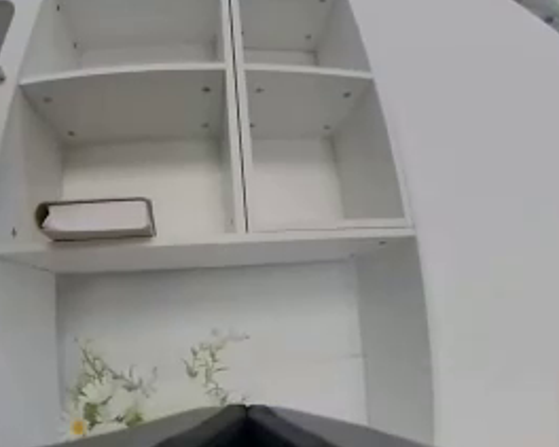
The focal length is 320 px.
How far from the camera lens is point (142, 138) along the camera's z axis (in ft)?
2.37

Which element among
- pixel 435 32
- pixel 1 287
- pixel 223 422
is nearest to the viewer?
pixel 223 422

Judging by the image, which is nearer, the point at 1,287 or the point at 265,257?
the point at 1,287

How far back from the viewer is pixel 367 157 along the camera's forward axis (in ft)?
2.17

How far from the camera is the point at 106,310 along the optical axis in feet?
2.06

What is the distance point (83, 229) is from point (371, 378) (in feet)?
2.14

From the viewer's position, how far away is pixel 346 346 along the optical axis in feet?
2.34

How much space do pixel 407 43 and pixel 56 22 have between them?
40.02 inches

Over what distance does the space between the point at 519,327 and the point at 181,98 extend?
1.02m

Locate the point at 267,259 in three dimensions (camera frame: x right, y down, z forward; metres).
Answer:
(-0.024, 0.073, 0.651)

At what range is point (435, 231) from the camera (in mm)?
779

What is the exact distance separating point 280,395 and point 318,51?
0.91 meters

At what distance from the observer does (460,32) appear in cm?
107.2

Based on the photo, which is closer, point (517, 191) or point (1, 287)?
point (1, 287)

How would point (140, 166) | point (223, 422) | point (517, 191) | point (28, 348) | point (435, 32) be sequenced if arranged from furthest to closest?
point (435, 32), point (517, 191), point (140, 166), point (28, 348), point (223, 422)

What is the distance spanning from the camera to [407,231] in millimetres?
535

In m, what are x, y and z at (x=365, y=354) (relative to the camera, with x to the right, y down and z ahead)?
(0.205, 0.305, 0.702)

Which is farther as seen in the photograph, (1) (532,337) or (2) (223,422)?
(1) (532,337)

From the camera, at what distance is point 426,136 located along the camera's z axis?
2.829 feet

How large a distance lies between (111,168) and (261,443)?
2.479 ft

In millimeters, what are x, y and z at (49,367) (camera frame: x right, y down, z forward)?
(-463, 285, 512)

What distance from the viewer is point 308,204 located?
77.0 centimetres

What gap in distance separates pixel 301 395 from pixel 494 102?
3.646ft
